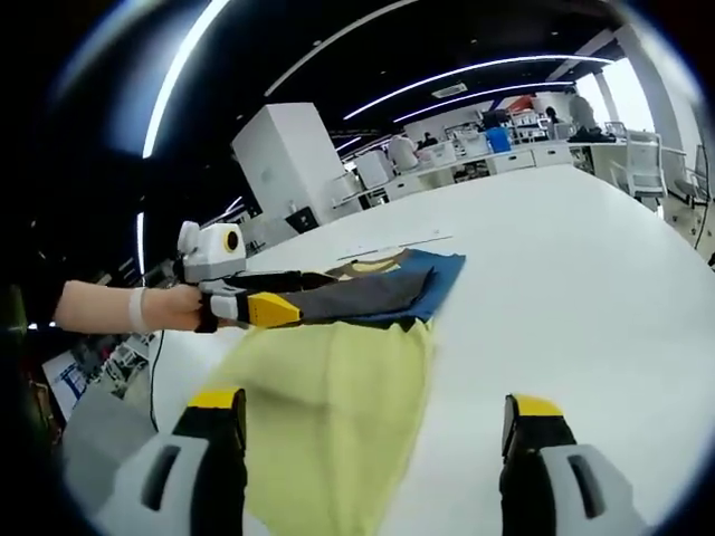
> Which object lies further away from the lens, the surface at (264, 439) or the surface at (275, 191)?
The surface at (275, 191)
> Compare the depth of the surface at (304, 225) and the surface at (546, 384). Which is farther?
The surface at (304, 225)
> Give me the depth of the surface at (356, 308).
0.315m
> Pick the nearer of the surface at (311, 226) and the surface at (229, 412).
The surface at (229, 412)
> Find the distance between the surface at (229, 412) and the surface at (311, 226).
2.920m
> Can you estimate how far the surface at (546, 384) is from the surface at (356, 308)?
0.244m
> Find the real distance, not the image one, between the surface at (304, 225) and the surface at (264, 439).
2.816m
